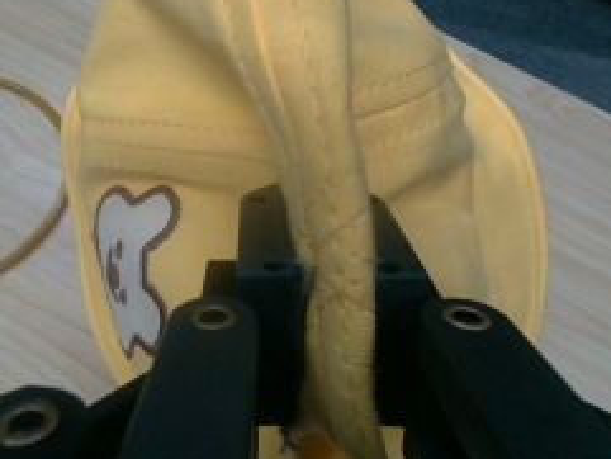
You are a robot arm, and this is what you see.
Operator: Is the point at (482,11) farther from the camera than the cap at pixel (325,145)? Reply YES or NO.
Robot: YES.
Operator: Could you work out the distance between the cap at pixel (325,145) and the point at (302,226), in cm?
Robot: 1.3 centimetres.
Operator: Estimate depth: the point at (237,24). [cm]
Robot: 8.5 centimetres.
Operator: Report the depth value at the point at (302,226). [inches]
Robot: 3.4 inches.
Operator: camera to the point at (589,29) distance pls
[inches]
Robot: 58.8 inches.
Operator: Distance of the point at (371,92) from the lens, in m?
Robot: 0.129 metres.
